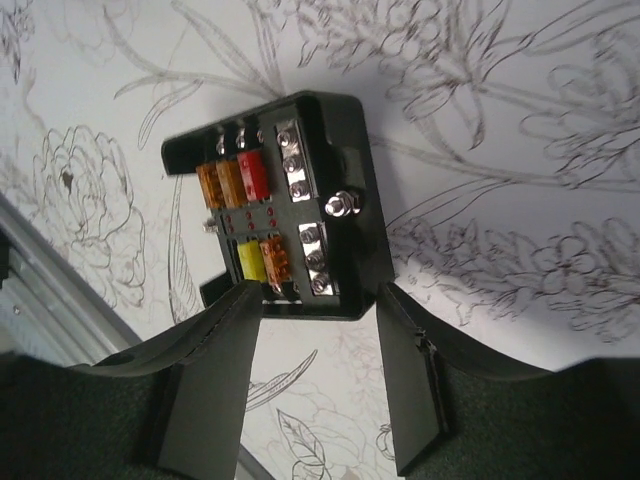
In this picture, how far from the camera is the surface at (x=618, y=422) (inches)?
It's roughly 1.3 in from the lens.
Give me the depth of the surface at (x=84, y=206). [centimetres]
The surface at (x=84, y=206) sits about 28.4 cm away.
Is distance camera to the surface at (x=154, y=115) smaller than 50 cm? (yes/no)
Yes
